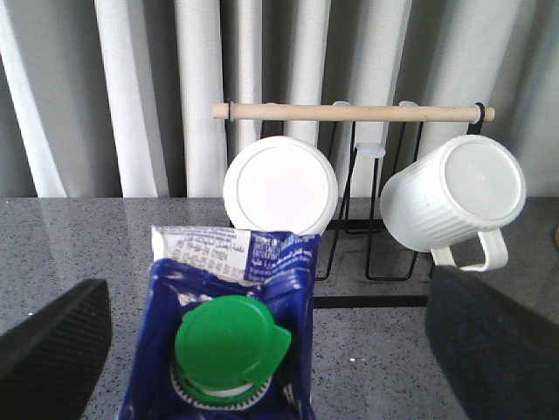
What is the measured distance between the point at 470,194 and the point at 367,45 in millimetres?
212

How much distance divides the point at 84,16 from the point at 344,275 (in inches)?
15.50

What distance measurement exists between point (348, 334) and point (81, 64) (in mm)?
408

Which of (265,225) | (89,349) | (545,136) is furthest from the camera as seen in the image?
(545,136)

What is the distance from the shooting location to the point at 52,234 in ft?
1.607

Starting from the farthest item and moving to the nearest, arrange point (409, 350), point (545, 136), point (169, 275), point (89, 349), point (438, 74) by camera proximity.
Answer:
1. point (545, 136)
2. point (438, 74)
3. point (409, 350)
4. point (169, 275)
5. point (89, 349)

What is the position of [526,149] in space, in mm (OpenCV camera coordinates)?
(323, -55, 568)

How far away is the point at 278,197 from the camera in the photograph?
0.316m

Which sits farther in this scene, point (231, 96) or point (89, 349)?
point (231, 96)

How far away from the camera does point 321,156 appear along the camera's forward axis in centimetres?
32.5

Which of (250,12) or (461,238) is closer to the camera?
(461,238)

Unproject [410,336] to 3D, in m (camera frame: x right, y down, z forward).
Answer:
(0.115, 0.128, 0.380)

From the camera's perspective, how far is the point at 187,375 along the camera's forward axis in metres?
0.127

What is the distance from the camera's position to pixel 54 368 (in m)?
0.076

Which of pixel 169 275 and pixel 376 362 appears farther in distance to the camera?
pixel 376 362

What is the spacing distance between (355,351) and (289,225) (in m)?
0.136

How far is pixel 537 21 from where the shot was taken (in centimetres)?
48.3

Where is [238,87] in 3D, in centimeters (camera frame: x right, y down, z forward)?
(-4.5, -11.1, 46.5)

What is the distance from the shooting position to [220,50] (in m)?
0.452

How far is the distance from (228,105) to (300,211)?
0.389 ft

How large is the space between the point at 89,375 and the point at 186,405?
47mm

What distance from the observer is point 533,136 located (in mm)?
558

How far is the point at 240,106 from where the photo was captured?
36.7 cm
